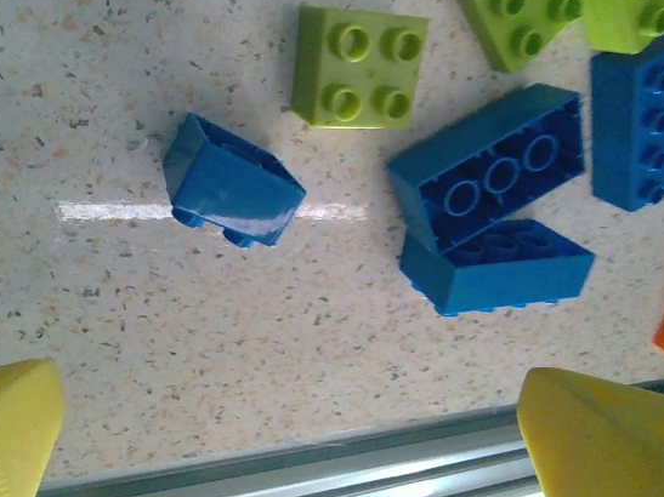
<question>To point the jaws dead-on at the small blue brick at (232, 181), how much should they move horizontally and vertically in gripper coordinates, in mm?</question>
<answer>left by 15mm, then up by 27mm</answer>
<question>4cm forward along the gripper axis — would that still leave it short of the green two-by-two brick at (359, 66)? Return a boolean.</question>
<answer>true</answer>
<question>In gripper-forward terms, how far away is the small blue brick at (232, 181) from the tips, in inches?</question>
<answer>1.7in</answer>
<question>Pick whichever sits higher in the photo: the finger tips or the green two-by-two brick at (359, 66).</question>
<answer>the green two-by-two brick at (359, 66)</answer>
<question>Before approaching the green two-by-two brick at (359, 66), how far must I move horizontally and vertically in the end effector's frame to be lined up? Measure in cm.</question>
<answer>right by 1.9cm, then up by 5.1cm</answer>
